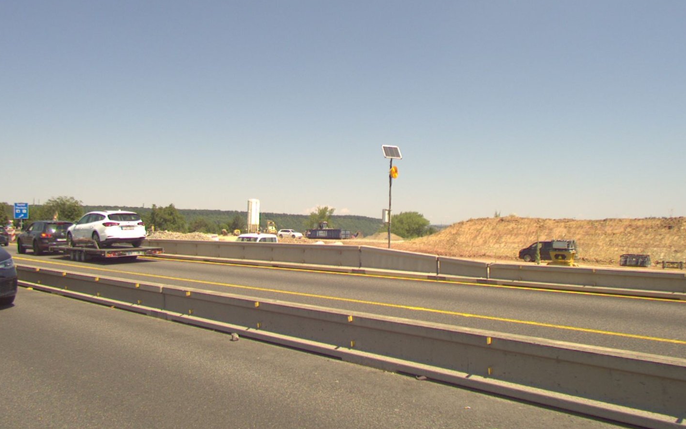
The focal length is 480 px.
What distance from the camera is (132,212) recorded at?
18267mm

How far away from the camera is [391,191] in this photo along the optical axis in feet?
46.4

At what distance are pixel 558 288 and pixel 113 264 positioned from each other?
49.8 ft

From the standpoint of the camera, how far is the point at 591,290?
397 inches

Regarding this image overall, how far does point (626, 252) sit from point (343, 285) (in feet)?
144

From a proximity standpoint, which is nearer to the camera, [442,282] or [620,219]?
[442,282]

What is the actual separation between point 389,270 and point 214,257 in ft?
26.1

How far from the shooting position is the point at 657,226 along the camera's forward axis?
4783 cm

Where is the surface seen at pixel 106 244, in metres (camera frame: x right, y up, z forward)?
(-8.79, -1.06, 17.47)

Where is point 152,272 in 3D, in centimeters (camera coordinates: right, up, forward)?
(-602, -178, 1490)

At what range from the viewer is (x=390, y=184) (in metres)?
14.0

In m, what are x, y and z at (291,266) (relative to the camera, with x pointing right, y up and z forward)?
(-1.67, -1.61, 15.39)

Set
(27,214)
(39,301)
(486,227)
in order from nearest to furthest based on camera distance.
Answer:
(39,301) → (27,214) → (486,227)

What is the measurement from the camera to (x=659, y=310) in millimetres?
8138

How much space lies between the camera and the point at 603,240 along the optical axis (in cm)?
4938

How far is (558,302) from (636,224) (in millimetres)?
47908

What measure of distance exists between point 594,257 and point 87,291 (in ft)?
158

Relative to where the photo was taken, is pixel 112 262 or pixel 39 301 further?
pixel 112 262

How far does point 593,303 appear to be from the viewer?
29.0 feet

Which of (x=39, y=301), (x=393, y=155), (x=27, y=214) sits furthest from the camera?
(x=27, y=214)

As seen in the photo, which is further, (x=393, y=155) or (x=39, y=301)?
(x=393, y=155)

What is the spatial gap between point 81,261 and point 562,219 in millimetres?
50592

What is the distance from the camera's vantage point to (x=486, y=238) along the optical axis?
57.5m
